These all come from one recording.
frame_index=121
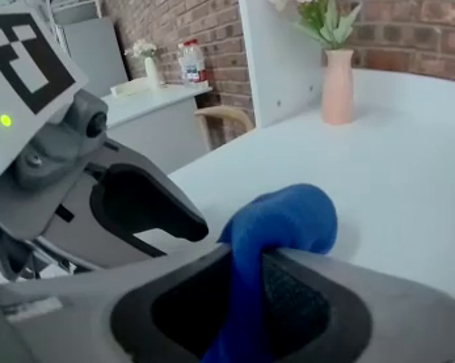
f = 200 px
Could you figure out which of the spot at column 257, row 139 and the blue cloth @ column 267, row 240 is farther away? the spot at column 257, row 139
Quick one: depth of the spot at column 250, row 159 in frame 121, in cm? about 28.1 centimetres
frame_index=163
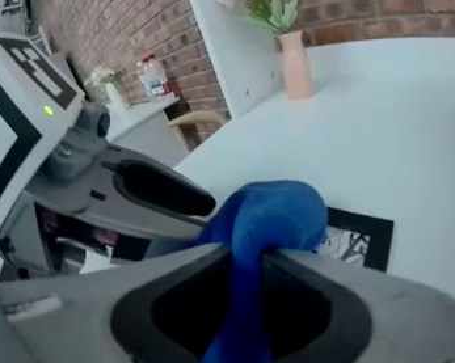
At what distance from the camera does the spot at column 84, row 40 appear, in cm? about 113.3 centimetres
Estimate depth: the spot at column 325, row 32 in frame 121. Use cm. about 22.1 centimetres
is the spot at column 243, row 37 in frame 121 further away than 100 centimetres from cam no
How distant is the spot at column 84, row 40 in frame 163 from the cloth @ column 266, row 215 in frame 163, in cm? about 188.2 centimetres
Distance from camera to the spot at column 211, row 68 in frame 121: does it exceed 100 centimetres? no
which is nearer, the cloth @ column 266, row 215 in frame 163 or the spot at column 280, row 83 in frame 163 the cloth @ column 266, row 215 in frame 163
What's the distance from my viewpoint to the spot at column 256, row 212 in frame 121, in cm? about 11.0 centimetres
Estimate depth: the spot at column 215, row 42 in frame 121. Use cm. about 72.3 centimetres
